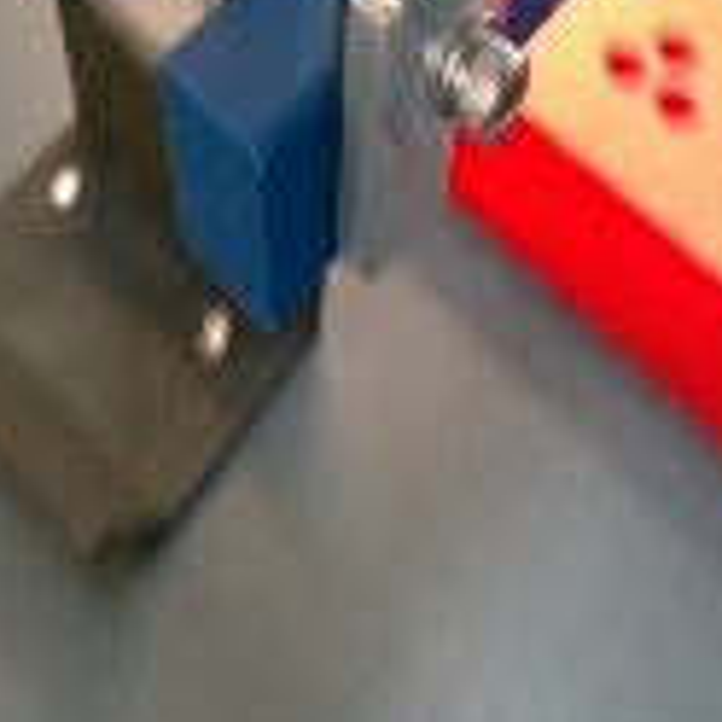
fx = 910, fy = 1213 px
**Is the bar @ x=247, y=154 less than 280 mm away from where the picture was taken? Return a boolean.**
True

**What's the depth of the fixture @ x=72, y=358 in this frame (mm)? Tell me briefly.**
Its depth is about 303 mm.

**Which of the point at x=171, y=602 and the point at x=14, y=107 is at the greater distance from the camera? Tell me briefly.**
The point at x=14, y=107 lies farther out.

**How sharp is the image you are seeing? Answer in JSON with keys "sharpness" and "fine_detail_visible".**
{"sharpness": "soft and somewhat blurry", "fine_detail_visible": false}

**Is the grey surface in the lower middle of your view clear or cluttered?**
It is clear, with nothing lying on it.

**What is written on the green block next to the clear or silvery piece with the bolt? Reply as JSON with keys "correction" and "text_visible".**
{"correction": "The block is blue, not green.", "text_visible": false}

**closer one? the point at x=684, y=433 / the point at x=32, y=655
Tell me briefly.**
Going with the point at x=32, y=655.

